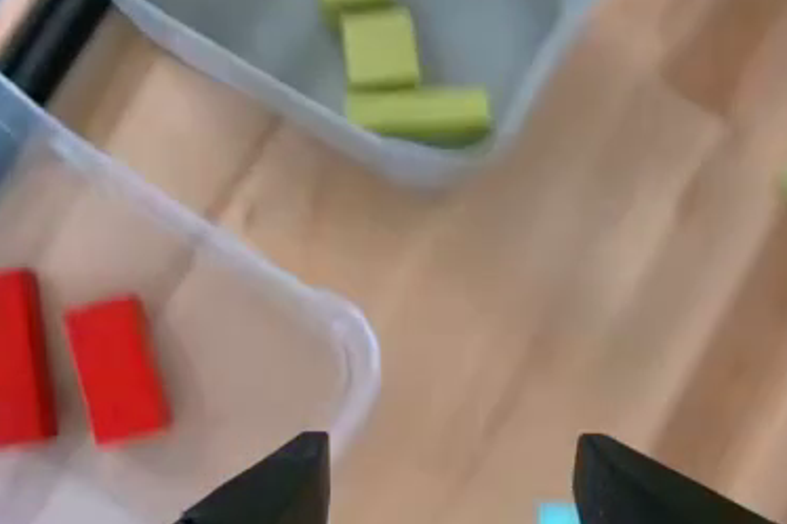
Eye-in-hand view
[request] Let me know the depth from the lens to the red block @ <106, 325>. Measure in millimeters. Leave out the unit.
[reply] 291
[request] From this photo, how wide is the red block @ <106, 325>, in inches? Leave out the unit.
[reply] 1.3
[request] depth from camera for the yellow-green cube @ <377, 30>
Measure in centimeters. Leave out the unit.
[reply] 29.1
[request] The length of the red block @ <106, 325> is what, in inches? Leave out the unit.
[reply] 2.3
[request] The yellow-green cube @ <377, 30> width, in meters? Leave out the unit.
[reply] 0.030
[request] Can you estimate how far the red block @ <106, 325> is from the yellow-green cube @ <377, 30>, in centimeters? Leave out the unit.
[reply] 17.2
